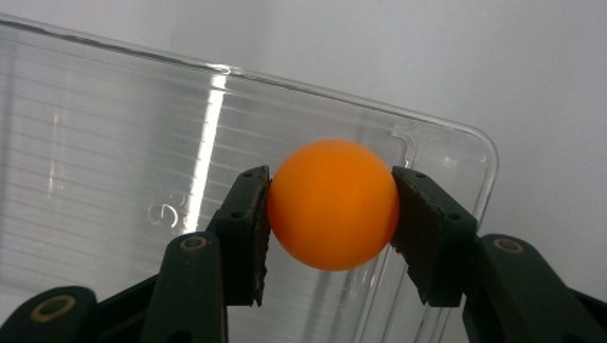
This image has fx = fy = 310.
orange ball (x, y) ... (332,205)
